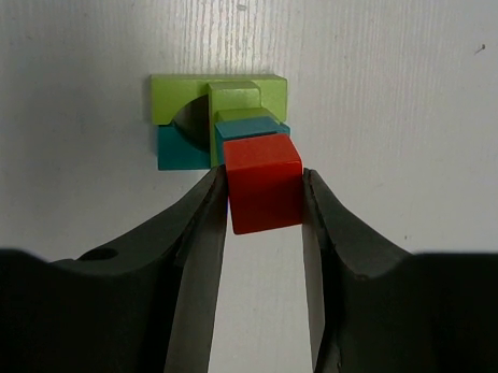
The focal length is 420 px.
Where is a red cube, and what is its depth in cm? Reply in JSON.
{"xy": [264, 165], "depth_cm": 13.9}
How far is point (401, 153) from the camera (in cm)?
30.4
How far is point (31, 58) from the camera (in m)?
0.221
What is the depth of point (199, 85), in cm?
22.7
